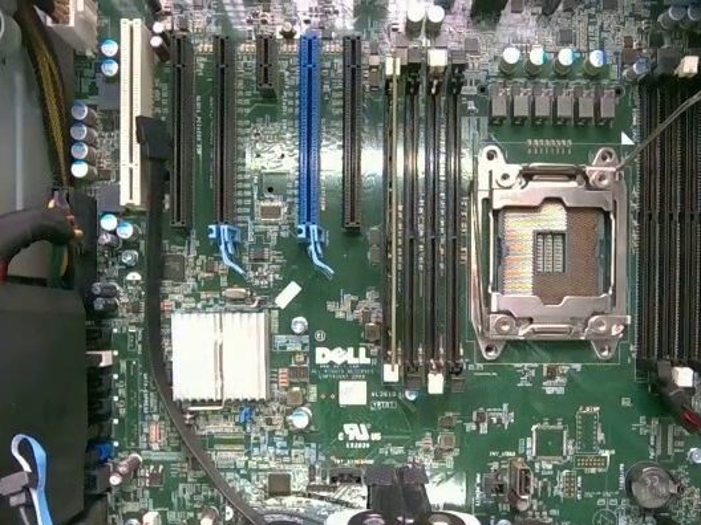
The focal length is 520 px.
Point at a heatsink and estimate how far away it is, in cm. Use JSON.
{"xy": [219, 350], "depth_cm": 24.6}
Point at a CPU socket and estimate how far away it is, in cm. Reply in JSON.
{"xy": [550, 222], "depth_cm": 25.2}
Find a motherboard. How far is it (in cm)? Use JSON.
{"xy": [422, 272], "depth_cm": 25.3}
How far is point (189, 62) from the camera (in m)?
0.250
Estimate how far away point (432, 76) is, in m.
0.242
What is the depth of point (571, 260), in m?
0.253
